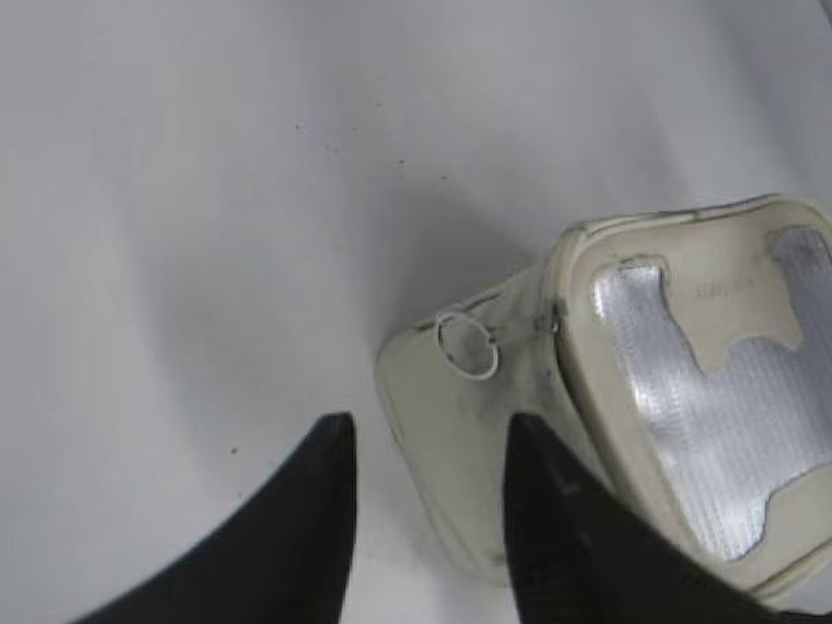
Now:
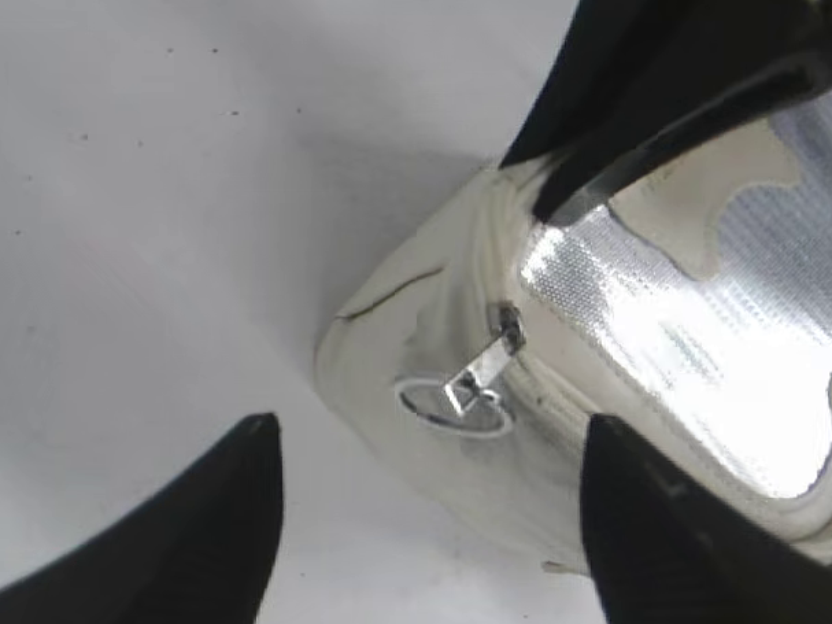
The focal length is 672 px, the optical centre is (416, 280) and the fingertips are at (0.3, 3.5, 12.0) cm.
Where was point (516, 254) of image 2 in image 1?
[582, 278]
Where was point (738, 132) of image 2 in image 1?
[767, 294]
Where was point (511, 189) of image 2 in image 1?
[584, 233]
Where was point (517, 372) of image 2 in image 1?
[547, 349]
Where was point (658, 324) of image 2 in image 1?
[665, 386]
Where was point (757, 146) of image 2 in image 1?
[778, 309]
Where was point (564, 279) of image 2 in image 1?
[617, 319]
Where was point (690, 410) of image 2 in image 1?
[670, 458]
